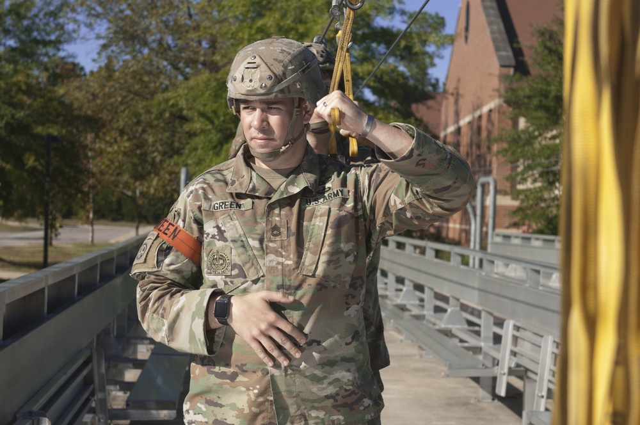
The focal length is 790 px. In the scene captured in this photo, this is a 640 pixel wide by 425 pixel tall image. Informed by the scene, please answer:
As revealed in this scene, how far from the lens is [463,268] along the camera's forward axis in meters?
7.73

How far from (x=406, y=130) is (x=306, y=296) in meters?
0.60

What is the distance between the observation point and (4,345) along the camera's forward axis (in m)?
2.86

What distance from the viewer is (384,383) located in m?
7.61

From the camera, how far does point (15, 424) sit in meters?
2.84

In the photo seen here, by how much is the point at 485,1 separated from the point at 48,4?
20110mm

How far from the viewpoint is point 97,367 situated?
15.5 ft

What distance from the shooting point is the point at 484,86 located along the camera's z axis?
33406 millimetres

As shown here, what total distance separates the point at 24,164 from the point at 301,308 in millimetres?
22679

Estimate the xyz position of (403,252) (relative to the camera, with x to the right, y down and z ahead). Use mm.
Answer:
(1134, 543, 10734)

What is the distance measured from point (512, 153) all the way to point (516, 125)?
3.16m

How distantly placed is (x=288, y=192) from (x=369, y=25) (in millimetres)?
23655

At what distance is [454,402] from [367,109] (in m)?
18.1

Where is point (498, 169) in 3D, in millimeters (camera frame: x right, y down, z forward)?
(6508, -1577, 28875)

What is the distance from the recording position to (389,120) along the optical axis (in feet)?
80.1

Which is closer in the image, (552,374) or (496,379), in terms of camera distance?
(552,374)

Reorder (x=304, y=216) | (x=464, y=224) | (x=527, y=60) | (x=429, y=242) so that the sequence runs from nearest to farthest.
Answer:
(x=304, y=216)
(x=429, y=242)
(x=527, y=60)
(x=464, y=224)

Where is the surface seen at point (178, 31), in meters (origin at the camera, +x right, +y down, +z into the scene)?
(-5.83, -7.46, 32.53)

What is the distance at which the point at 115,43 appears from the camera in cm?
3338

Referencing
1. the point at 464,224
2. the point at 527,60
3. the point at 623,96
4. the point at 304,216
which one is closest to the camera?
the point at 623,96

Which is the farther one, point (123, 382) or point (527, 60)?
point (527, 60)

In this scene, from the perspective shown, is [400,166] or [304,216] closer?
[400,166]

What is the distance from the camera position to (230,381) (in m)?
2.44
